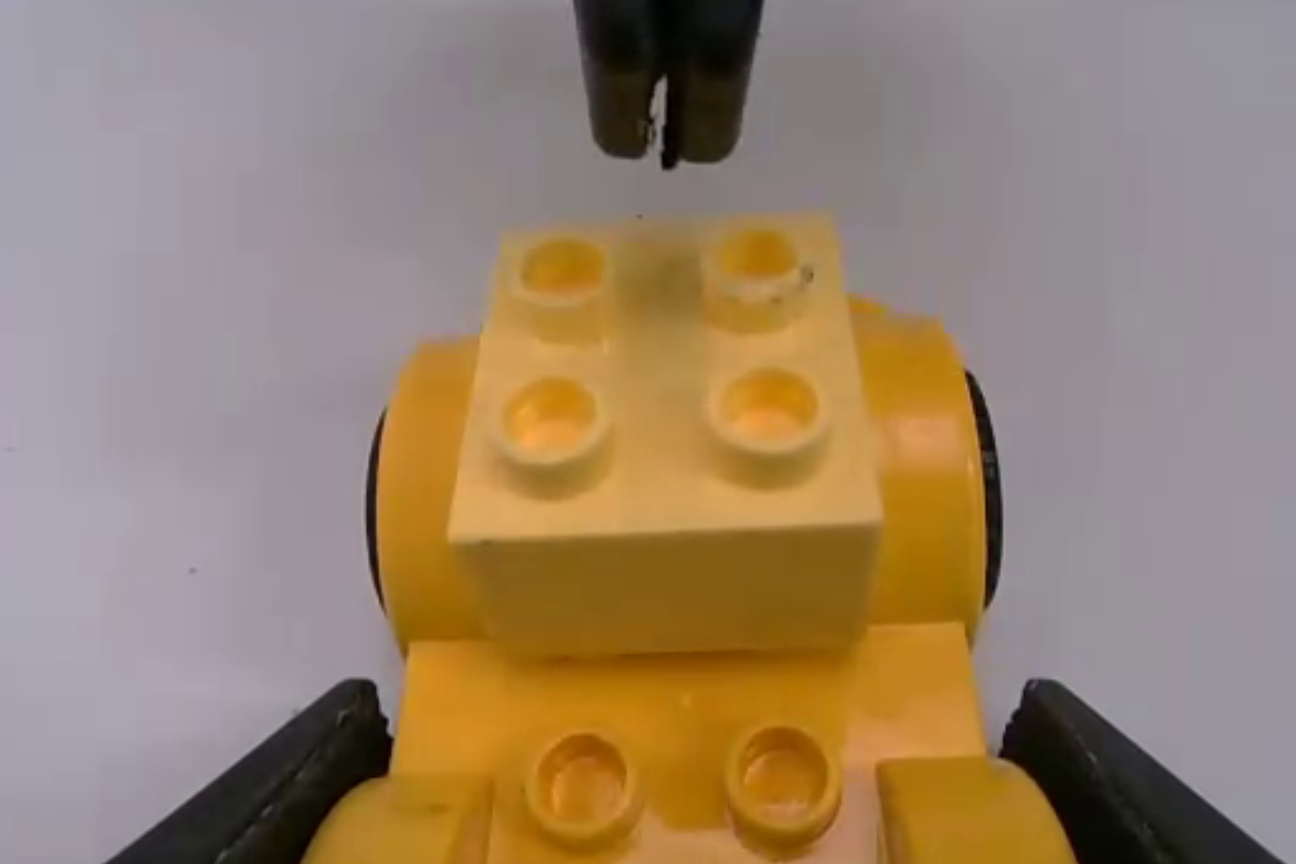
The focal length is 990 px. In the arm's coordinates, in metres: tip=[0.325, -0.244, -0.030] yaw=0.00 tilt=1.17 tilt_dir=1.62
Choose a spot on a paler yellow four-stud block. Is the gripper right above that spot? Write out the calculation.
Paler yellow four-stud block: pixel (670, 594)
Where the gripper would land: (688, 741)
Offset right in the image: about 0.001 m
Offset up in the image: about 0.002 m
Image right, in the arm's axes = (cos(yaw), sin(yaw)) = (cos(0.00), sin(0.00)) = (1.000, 0.000)
Image up, in the arm's axes = (-sin(yaw), cos(yaw)) = (0.000, 1.000)
Move = offset right * image right + offset up * image up = 0.001 * (1.000, 0.000) + 0.002 * (0.000, 1.000) = (0.001, 0.002) m
New position = tip + move = (0.325, -0.244) + (0.001, 0.002) = (0.326, -0.242) m
Distance to move = sqrt(0.001^2 + 0.002^2) = 0.002 m
Lined up (within 0.02 m)? 0.002 < 0.02, so yes
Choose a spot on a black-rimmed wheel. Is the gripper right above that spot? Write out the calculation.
Black-rimmed wheel: pixel (981, 486)
Where the gripper would land: (688, 741)
Offset right in the image: about 0.028 m
Offset up in the image: about 0.015 m
Image right, in the arm's axes = (cos(yaw), sin(yaw)) = (cos(0.00), sin(0.00)) = (1.000, 0.000)
Image up, in the arm's axes = (-sin(yaw), cos(yaw)) = (0.000, 1.000)
Move = offset right * image right + offset up * image up = 0.028 * (1.000, 0.000) + 0.015 * (0.000, 1.000) = (0.028, 0.015) m
New position = tip + move = (0.325, -0.244) + (0.028, 0.015) = (0.353, -0.229) m
Distance to move = sqrt(0.028^2 + 0.015^2) = 0.032 m
Lined up (within 0.02 m)? 0.032 >= 0.02, so no
